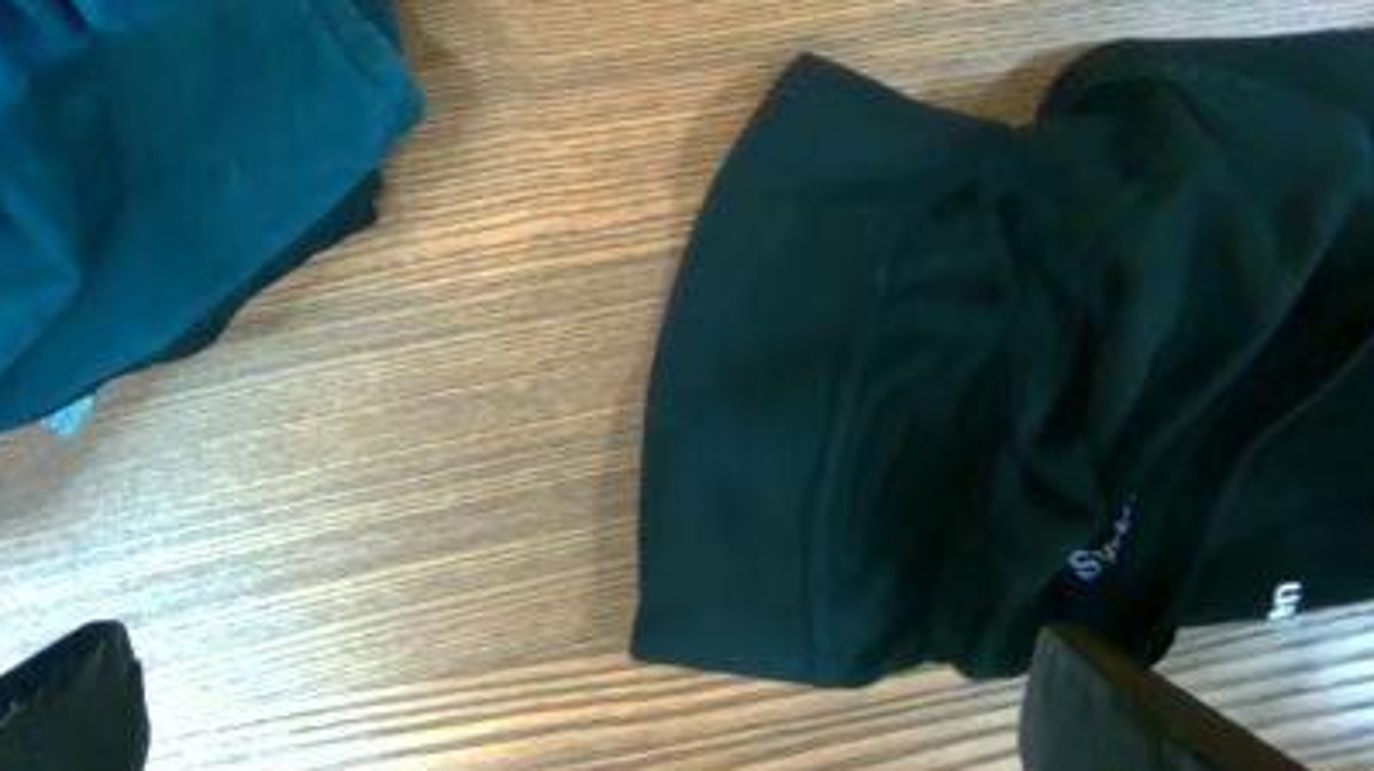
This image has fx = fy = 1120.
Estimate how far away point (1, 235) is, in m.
0.23
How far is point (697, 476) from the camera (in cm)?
34.0
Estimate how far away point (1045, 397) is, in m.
0.33
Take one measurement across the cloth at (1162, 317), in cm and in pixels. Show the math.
Real size ≈ 18.2 cm
Edges: (1145, 41), (1182, 625)
Apparent size = sqrt((1182 - 1145)^2 + (625 - 41)^2) = 585 px
